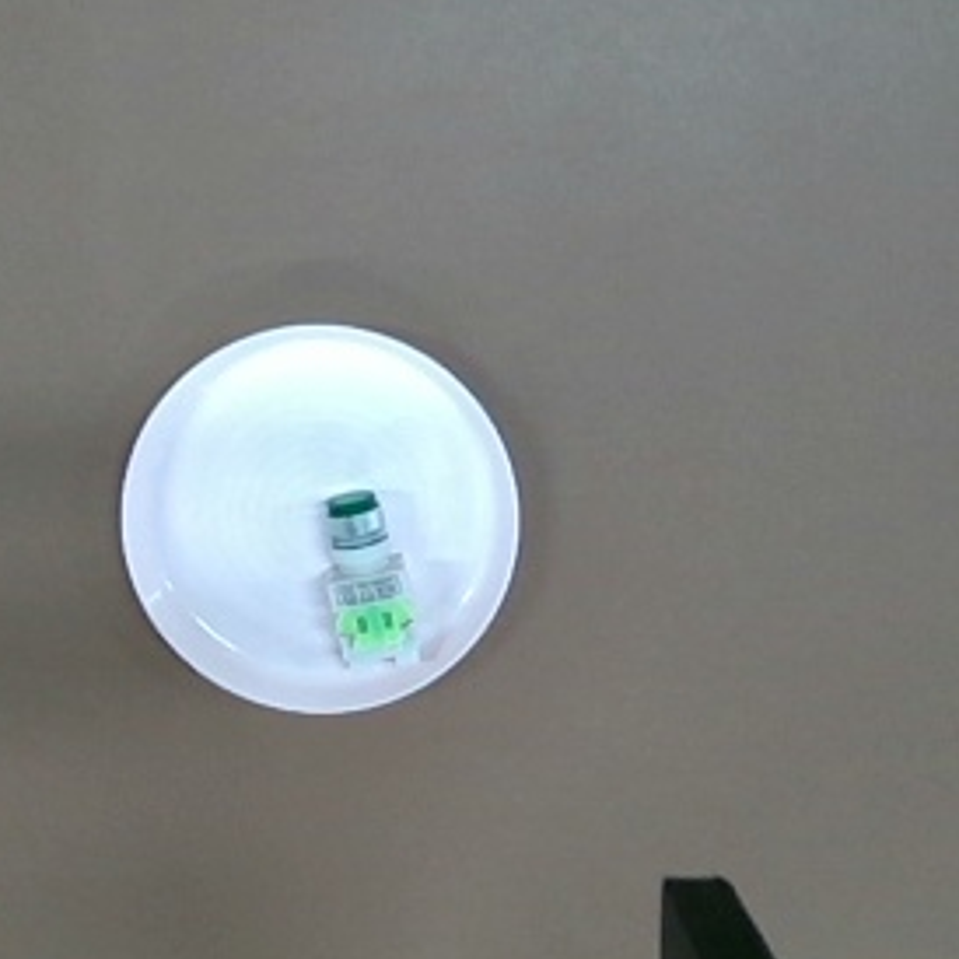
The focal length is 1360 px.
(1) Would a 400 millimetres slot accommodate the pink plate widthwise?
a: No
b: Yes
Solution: b: Yes
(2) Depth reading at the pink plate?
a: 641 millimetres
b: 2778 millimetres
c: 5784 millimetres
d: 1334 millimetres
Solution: a: 641 millimetres
